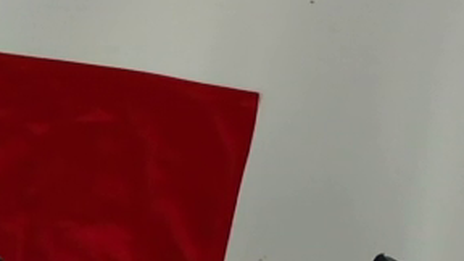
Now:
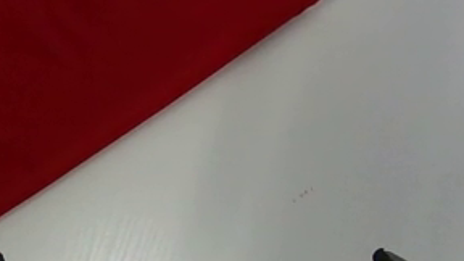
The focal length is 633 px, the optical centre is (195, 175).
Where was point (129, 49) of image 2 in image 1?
[97, 145]
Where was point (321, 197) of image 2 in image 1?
out of view
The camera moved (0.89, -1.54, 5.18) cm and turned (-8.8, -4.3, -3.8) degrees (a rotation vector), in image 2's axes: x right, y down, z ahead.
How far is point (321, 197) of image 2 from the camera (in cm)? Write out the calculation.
Match in image 1: out of view, so can't triangulate
Depth by eye ~ 36.6 cm
